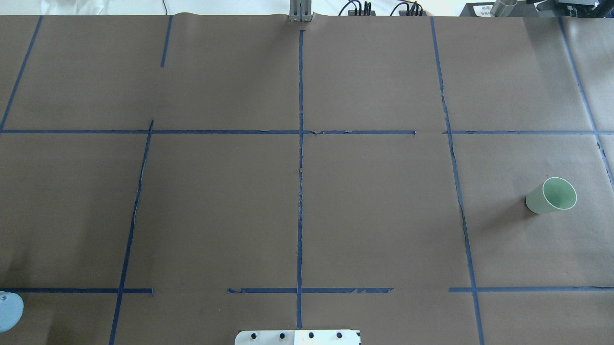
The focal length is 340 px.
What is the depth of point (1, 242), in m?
0.787
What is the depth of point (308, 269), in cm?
77.0
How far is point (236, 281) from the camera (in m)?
0.760
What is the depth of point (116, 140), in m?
0.890
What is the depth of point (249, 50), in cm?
99.1
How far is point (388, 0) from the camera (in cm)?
120.2
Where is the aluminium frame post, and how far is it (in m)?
(300, 10), 0.988 m
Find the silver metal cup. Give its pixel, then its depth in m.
(501, 8), 1.076 m
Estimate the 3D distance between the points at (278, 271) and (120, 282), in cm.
35.9
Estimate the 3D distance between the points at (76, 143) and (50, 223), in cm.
21.5
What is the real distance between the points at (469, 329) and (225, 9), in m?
1.219
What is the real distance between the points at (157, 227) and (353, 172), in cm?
49.8
